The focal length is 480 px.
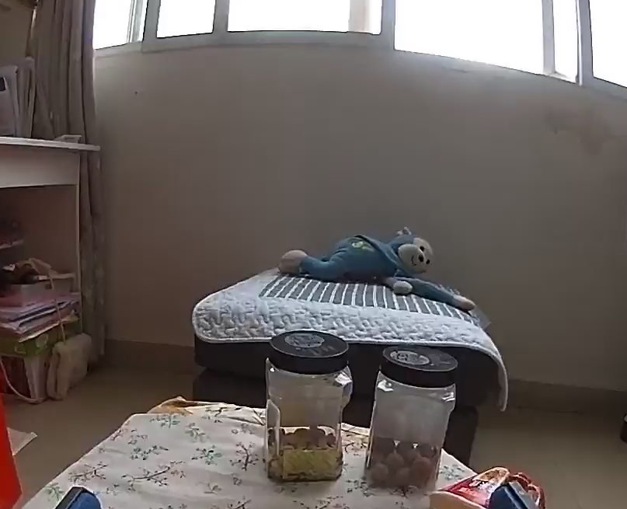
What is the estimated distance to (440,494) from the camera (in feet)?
1.529

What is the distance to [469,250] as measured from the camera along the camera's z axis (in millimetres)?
1386

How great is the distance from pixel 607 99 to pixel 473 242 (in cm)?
68.9

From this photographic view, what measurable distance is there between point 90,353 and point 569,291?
153.4 centimetres

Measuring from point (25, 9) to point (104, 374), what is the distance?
4.230ft

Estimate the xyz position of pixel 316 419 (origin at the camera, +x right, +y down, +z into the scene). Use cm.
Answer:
(0.4, 18.5, 52.0)

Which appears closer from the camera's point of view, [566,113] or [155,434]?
[155,434]

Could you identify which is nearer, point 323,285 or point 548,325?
point 323,285

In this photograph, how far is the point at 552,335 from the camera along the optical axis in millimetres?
1383

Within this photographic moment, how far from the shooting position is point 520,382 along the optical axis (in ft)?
4.595

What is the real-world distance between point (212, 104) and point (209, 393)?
0.913 metres

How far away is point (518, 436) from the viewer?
119.2 centimetres

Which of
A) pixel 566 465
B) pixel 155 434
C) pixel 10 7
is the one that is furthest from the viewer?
pixel 10 7

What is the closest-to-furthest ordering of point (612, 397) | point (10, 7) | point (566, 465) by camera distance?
1. point (566, 465)
2. point (10, 7)
3. point (612, 397)

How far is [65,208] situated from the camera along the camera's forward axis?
135.7 cm

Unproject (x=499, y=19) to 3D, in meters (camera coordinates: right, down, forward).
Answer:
(0.590, -0.791, 1.346)

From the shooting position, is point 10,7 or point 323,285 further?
point 10,7

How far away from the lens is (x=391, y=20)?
1.329 meters

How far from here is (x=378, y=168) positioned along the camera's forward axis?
4.545ft

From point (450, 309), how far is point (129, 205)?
3.427ft

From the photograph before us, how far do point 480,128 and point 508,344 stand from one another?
66.7 centimetres

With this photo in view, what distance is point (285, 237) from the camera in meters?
1.433

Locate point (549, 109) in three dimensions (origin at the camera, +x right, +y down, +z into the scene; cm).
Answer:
(71.9, -48.0, 131.7)
